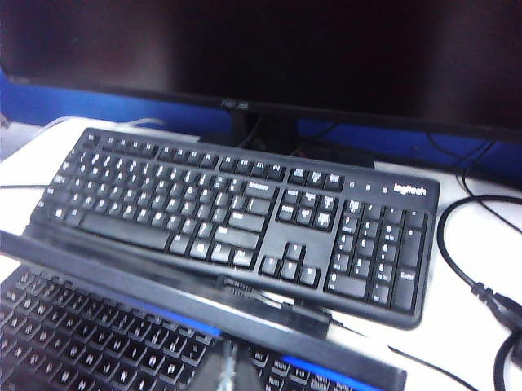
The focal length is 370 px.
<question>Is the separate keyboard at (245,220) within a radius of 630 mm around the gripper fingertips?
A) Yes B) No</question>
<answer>A</answer>
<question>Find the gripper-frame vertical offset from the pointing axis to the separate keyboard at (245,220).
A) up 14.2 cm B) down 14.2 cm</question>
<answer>B</answer>
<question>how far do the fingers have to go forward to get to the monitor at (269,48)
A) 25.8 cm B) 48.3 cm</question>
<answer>A</answer>
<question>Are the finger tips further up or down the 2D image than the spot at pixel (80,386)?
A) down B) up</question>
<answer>B</answer>
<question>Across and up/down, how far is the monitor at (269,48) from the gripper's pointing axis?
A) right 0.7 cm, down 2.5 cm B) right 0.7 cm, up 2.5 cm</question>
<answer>B</answer>
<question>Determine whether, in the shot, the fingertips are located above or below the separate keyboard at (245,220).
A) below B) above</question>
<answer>A</answer>
